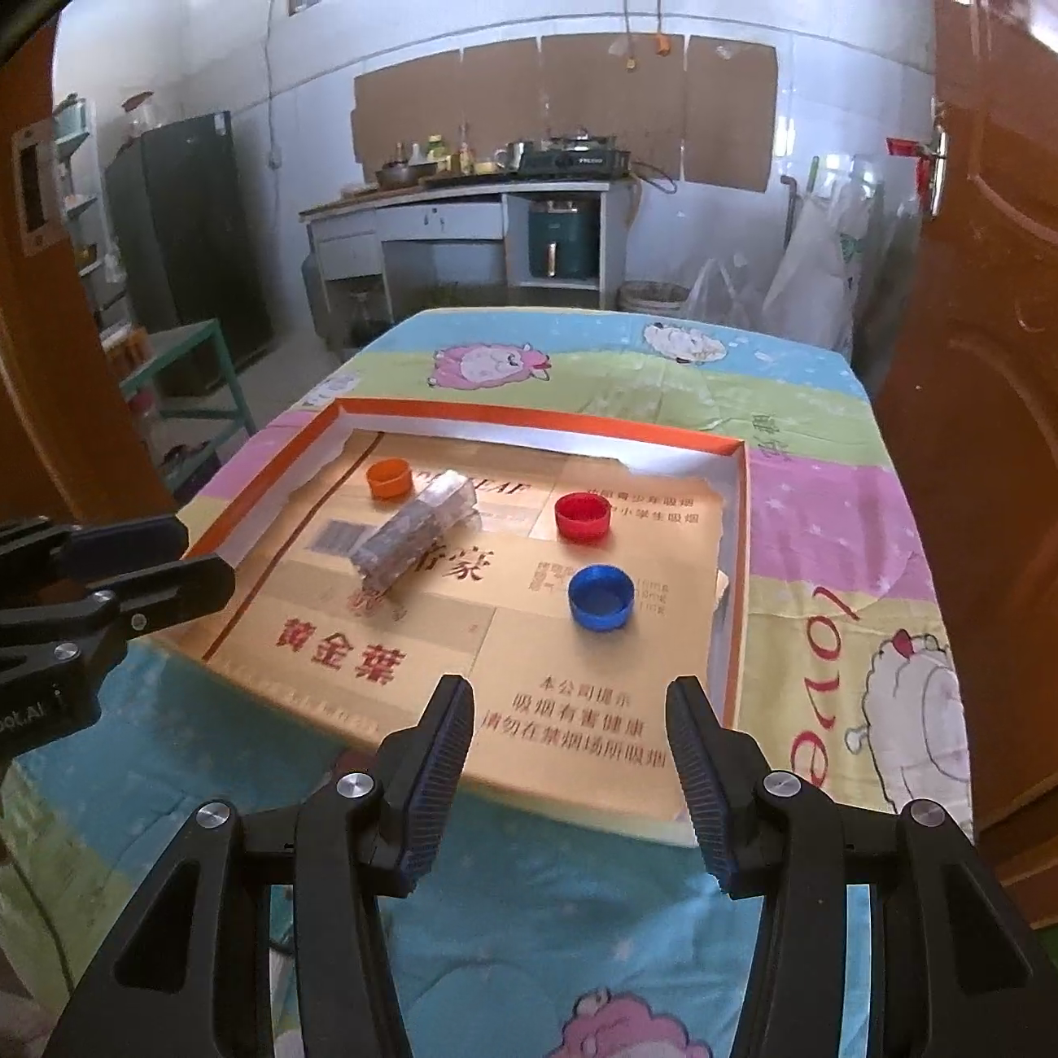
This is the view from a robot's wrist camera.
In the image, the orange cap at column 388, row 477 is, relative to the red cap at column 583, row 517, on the left.
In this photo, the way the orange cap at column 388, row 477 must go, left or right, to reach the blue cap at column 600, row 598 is right.
